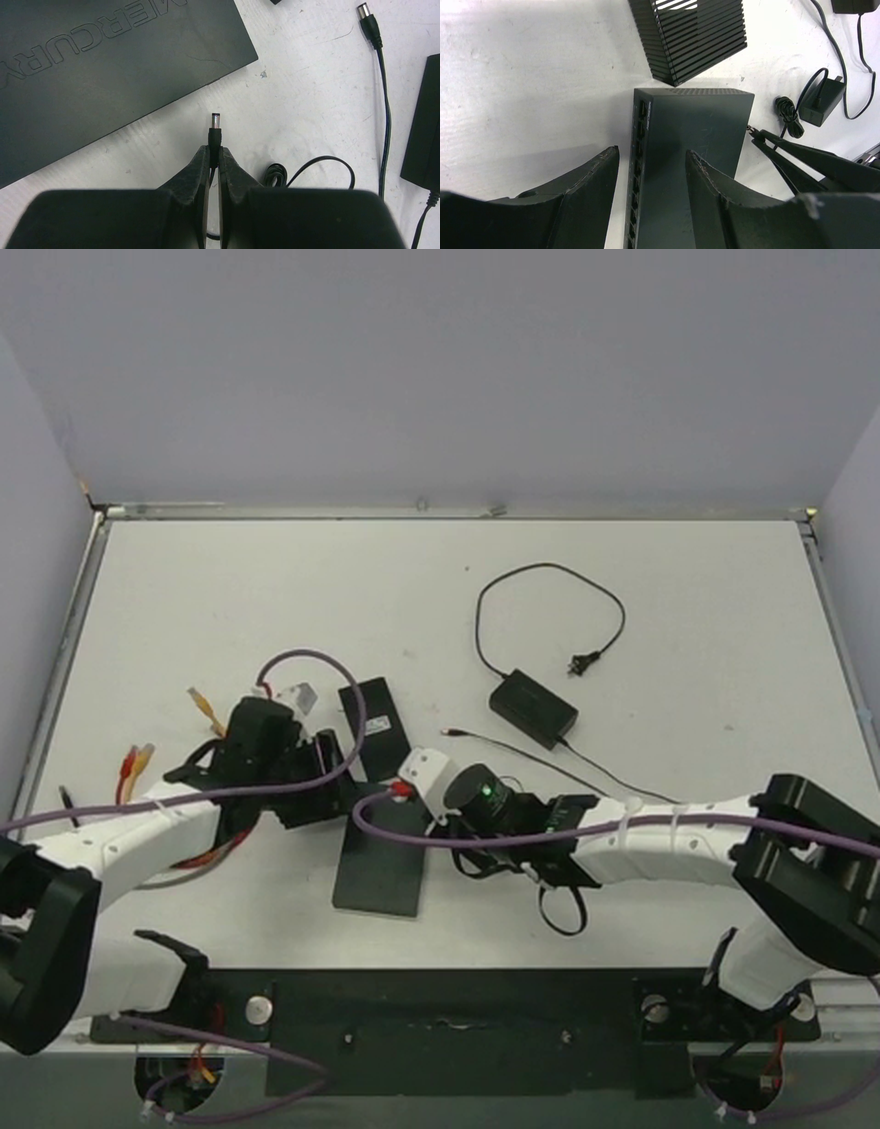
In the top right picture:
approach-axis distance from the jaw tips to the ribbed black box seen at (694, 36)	1.8 in.
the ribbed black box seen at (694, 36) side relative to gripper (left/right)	Right.
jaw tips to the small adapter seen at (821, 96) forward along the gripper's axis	4.6 in.
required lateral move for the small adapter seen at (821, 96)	Right.
